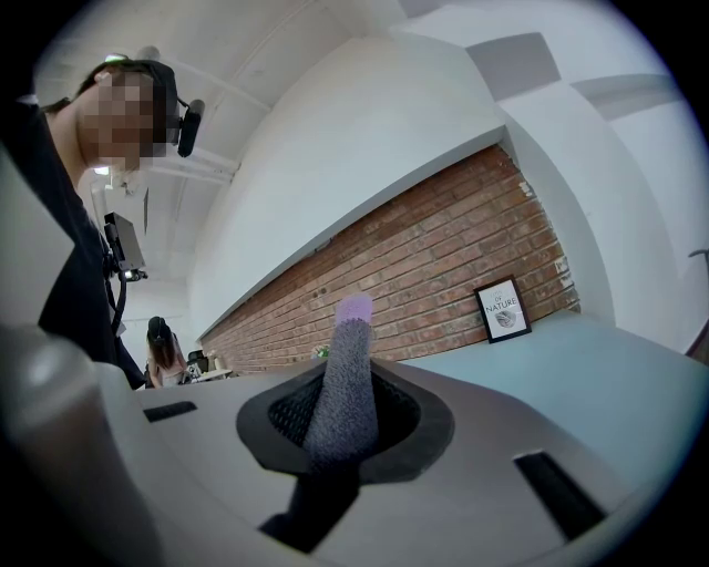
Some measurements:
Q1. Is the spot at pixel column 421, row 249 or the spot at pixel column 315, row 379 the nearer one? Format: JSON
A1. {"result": "spot at pixel column 315, row 379"}

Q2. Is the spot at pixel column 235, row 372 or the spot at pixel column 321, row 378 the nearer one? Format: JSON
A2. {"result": "spot at pixel column 321, row 378"}

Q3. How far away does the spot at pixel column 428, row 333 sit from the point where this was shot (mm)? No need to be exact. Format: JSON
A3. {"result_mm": 633}

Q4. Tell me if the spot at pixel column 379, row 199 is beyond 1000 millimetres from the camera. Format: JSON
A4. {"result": false}

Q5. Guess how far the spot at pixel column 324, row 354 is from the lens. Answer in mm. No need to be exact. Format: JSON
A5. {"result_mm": 709}

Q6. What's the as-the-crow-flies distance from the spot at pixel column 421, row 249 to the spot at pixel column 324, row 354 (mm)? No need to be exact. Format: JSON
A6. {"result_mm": 621}

